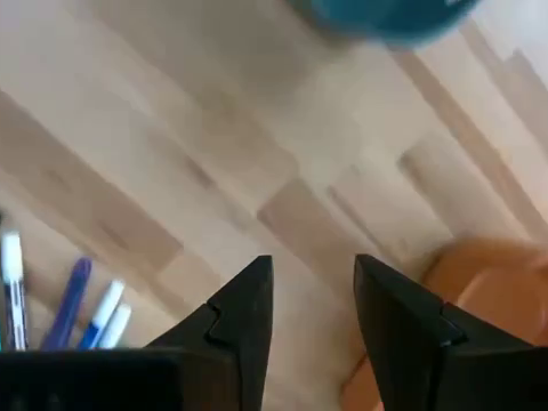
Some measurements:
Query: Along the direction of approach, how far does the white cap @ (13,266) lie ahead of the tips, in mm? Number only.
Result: 92
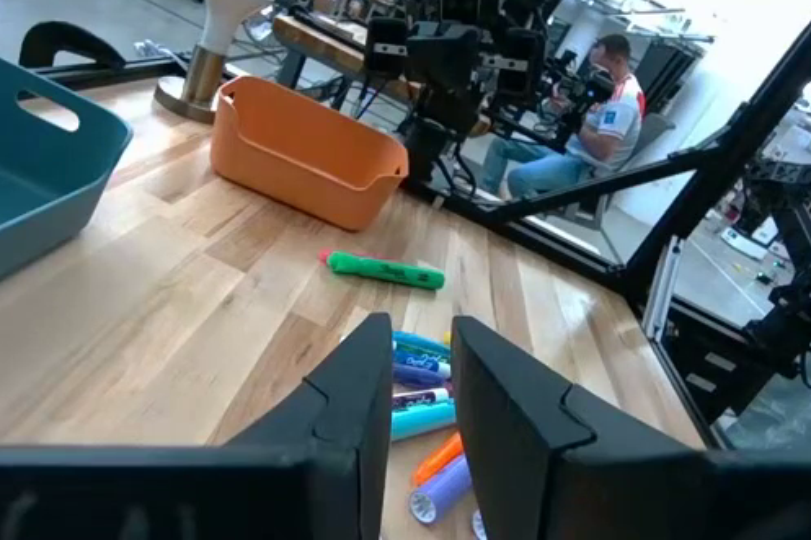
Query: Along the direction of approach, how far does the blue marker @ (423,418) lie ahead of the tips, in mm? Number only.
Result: 191
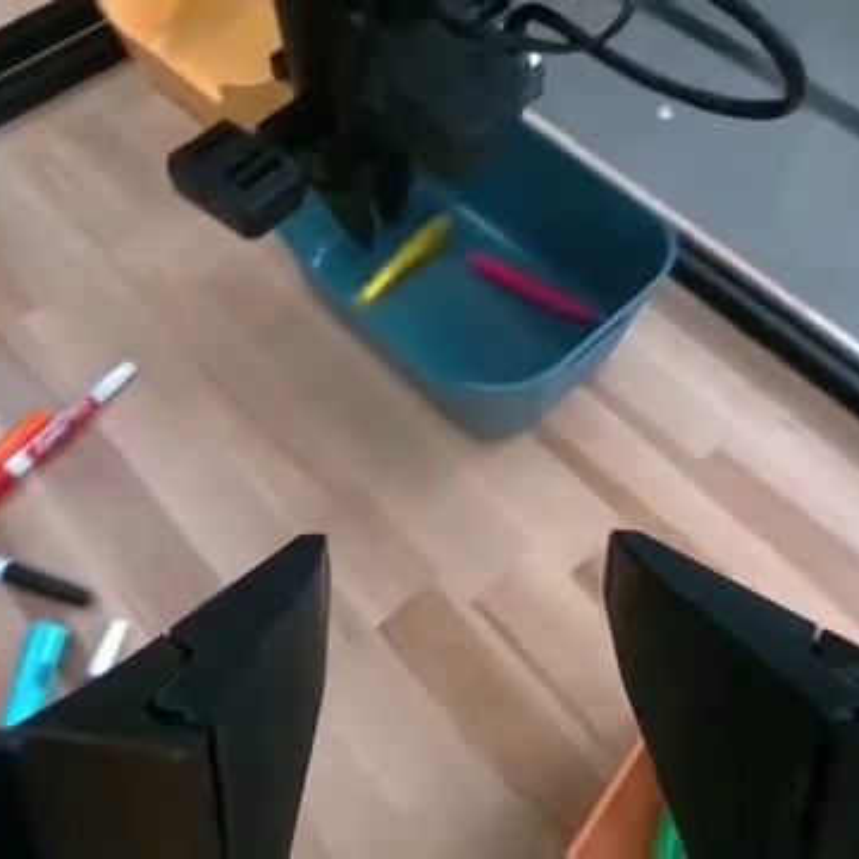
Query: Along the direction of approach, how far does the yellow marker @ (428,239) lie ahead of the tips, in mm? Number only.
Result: 403
